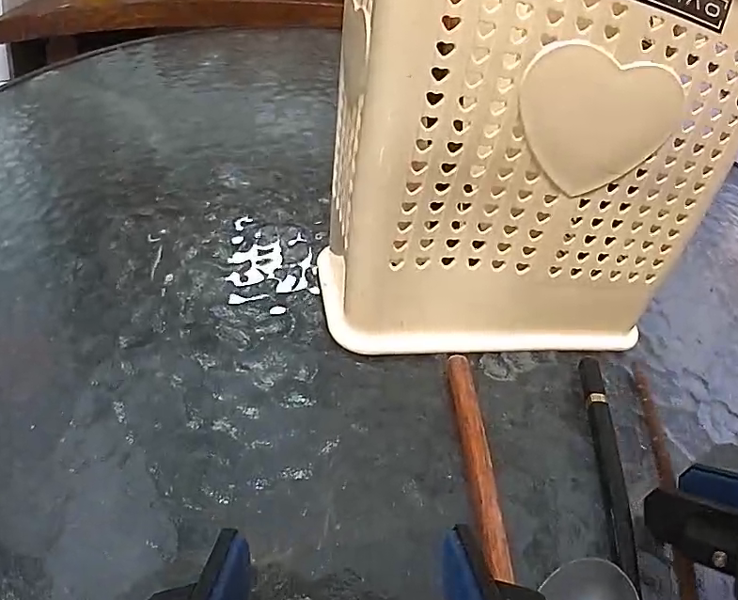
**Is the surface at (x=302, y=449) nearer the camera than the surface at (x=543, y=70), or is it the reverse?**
the surface at (x=543, y=70)

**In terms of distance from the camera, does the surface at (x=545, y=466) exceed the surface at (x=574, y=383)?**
no

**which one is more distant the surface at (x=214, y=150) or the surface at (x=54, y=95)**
the surface at (x=54, y=95)

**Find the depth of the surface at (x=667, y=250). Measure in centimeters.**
19.6 cm

